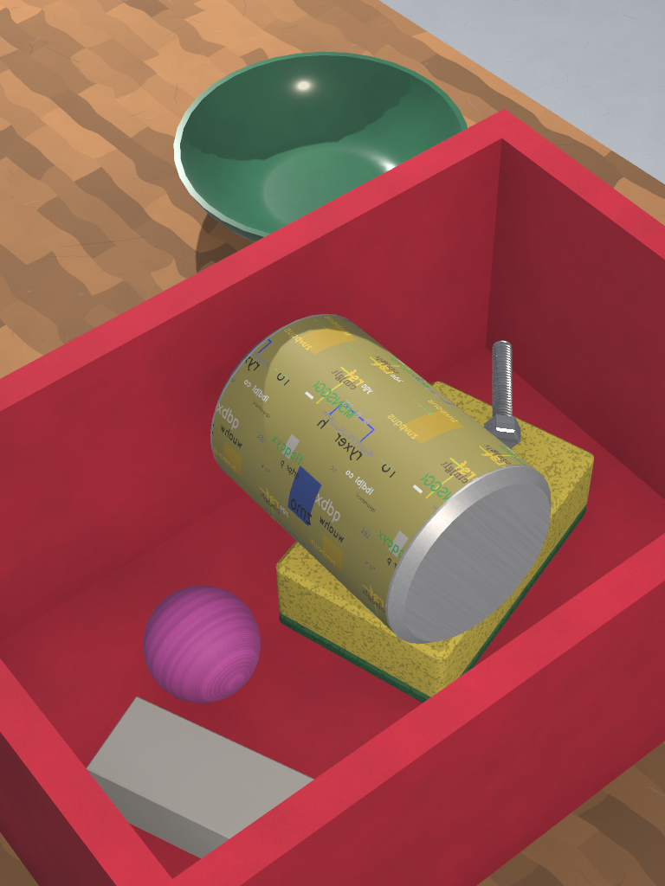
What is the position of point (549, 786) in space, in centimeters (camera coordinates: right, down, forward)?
(7.3, 11.5, 56.1)

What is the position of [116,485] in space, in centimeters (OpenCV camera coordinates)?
(-8.1, 1.6, 62.7)

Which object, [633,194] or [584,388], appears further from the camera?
[633,194]

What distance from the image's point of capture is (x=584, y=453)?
0.649 metres

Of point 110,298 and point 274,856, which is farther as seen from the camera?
point 110,298

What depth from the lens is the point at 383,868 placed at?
509 mm

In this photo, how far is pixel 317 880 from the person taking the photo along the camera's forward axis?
0.481 m

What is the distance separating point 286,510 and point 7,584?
113 millimetres

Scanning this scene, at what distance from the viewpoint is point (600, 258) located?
63.4cm

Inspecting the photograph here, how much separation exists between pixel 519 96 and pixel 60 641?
38.6 cm

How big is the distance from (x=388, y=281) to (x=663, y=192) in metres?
0.209

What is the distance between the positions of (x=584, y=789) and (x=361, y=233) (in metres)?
0.218

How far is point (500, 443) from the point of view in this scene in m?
0.574

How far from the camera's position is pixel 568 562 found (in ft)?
2.167

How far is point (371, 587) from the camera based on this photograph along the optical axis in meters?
0.559

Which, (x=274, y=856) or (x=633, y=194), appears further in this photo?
(x=633, y=194)

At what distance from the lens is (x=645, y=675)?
1.817ft
